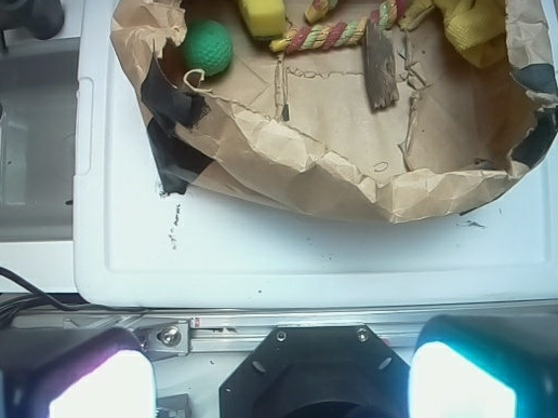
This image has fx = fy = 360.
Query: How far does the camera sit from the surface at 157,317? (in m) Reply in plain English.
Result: The camera is 0.280 meters from the surface at 157,317.
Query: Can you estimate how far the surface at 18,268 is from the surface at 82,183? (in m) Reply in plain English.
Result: Around 0.097 meters, point to point.
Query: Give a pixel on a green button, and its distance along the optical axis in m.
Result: I can't tell, because I don't see any green button.
